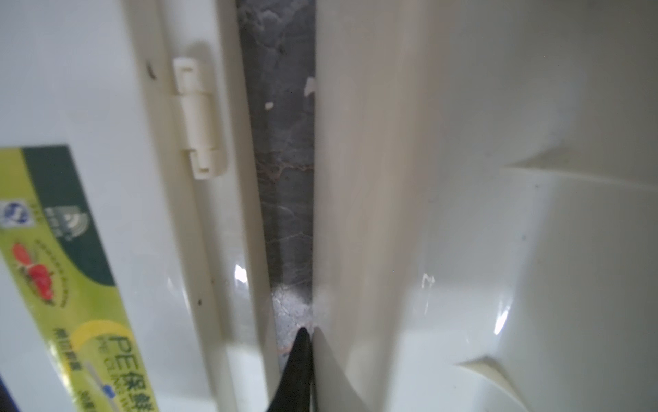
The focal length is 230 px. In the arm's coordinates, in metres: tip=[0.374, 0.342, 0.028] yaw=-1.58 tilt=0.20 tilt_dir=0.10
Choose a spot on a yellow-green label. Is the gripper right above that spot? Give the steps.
Yellow-green label: pixel (51, 248)
Spot straight below the gripper: (322, 323)
Gap right in the image: about -0.070 m
Gap up in the image: about 0.048 m
Image right, in the arm's axes = (cos(yaw), sin(yaw)) = (cos(-1.58), sin(-1.58)) = (-0.009, -1.000)
Image up, in the arm's axes = (-sin(yaw), cos(yaw)) = (1.000, -0.009)
Move = gap right * image right + gap up * image up = -0.070 * (-0.009, -1.000) + 0.048 * (1.000, -0.009) = (0.049, 0.070) m
Target = tip + move = (0.374, 0.342) + (0.049, 0.070) = (0.423, 0.412) m
Distance to move = sqrt(0.049^2 + 0.070^2) = 0.085 m
Lined up (within 0.02 m)? 0.085 >= 0.02, so no
